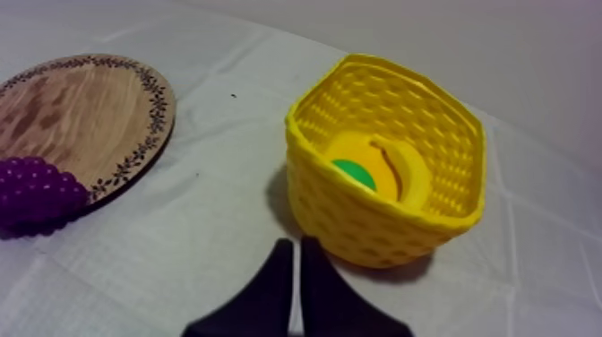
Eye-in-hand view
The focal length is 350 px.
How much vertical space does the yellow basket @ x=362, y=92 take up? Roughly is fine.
Its top is 10 cm up.

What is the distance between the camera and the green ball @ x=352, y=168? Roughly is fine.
The depth is 39 cm.

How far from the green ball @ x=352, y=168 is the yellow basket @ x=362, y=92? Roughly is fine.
The distance is about 9 cm.

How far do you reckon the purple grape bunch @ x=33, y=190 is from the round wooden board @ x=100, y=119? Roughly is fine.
Best guess: 16 cm.

